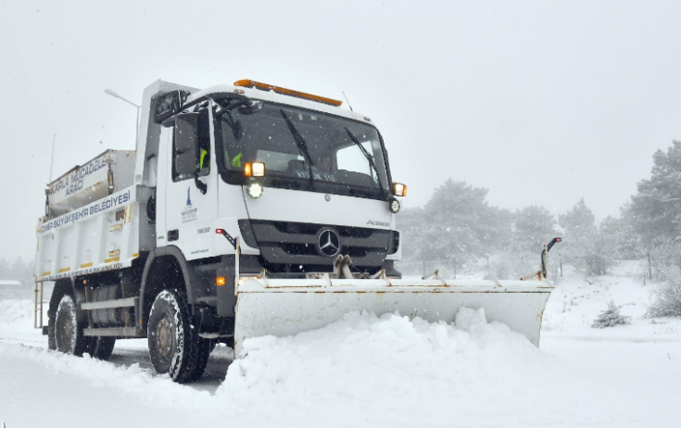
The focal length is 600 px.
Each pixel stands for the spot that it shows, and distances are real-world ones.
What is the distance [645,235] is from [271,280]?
30.7m

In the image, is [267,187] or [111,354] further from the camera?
[111,354]

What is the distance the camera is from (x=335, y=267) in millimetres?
5582

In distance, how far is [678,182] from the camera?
2852cm

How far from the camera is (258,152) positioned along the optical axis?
18.9 ft

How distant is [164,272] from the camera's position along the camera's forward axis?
660 centimetres

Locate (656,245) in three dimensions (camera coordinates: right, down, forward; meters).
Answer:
(15.42, 1.56, 29.11)

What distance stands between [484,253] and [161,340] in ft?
113

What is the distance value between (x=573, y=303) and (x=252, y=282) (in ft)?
62.9

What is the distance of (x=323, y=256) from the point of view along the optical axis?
18.8 ft

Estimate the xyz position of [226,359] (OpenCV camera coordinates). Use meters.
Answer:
(-1.67, 2.14, 8.73)

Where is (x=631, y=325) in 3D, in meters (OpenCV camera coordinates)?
(6.52, 2.50, 13.38)

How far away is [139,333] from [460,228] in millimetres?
32482

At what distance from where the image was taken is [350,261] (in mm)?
5895

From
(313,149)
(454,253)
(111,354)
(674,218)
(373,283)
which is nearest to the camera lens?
(373,283)

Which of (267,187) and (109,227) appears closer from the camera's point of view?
(267,187)

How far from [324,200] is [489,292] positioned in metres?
1.82

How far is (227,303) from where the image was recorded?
17.3 feet

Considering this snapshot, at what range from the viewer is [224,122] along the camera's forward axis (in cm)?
572

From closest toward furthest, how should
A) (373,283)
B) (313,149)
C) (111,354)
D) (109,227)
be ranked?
1. (373,283)
2. (313,149)
3. (109,227)
4. (111,354)

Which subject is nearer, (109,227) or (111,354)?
(109,227)

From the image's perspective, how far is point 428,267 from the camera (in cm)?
3706

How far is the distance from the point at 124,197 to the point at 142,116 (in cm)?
102
